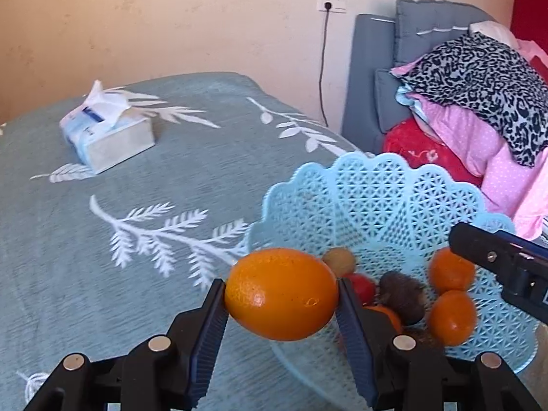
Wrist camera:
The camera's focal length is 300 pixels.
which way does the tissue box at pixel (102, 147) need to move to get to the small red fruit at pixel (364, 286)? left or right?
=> right
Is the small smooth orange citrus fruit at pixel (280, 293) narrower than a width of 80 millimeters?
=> yes
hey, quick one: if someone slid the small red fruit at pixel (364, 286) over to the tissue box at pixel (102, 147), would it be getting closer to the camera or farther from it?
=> farther
